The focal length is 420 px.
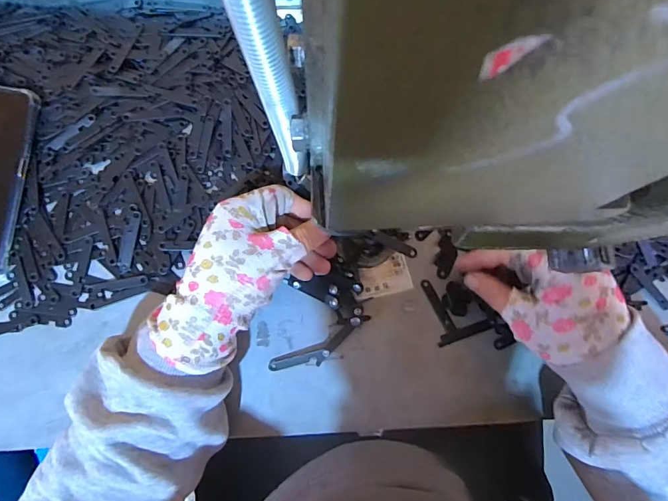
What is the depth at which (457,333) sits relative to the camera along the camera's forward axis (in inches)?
14.00

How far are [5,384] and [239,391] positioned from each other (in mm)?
188

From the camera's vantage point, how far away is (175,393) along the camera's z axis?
259mm

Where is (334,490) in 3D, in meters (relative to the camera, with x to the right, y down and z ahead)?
(0.001, 0.237, 0.413)

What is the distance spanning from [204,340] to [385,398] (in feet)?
0.528

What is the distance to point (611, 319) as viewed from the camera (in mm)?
260

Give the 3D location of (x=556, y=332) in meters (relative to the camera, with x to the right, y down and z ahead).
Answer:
(0.142, 0.053, 0.269)

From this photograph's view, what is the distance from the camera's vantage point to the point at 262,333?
0.353 metres

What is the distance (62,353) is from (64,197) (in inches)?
5.26

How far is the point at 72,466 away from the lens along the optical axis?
0.263 meters

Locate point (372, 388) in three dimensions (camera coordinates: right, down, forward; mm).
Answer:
(32, 115, 349)

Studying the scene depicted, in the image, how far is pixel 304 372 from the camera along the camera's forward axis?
13.69 inches

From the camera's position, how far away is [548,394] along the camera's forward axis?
0.346m

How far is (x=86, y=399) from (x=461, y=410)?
0.906 ft

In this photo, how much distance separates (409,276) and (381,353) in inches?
2.75

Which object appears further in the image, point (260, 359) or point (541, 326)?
point (260, 359)

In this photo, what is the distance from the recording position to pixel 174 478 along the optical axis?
10.97 inches

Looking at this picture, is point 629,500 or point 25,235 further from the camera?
point 25,235

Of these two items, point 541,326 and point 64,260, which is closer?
point 541,326

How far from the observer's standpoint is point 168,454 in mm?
281

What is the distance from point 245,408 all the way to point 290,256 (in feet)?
0.464
